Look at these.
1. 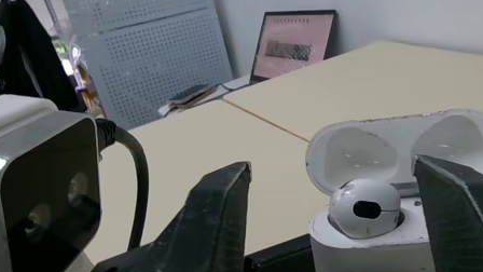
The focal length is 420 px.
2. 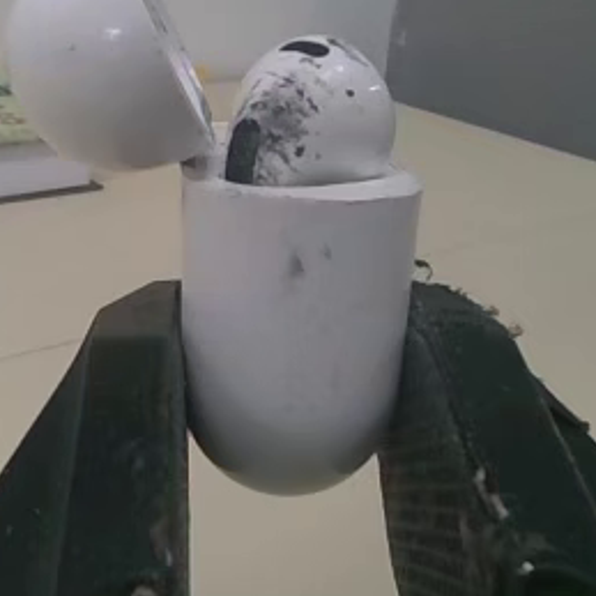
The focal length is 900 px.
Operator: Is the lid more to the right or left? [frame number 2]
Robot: left
